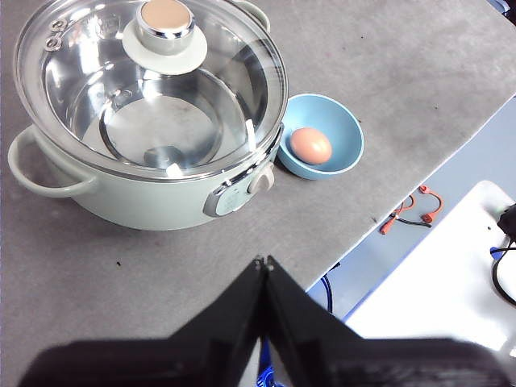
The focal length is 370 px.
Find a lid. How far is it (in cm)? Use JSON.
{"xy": [189, 112], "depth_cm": 44.9}
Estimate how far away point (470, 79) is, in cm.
65.6
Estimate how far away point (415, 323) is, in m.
0.435
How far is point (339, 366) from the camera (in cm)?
5.2
